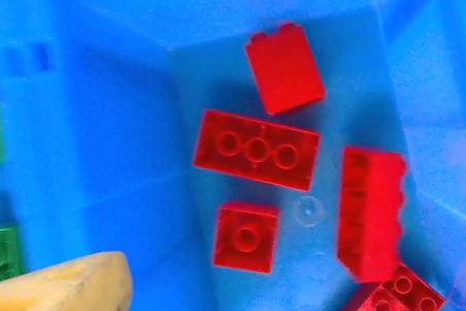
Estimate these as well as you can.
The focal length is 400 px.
The blue tray at 105,42 is fixed in place; which horizontal direction should the red lego at 282,61 be shifted to reach it? -> left
If the gripper moves 0.3 m forward, will its fingertips overshoot the red lego at 282,61? (yes/no) -> yes
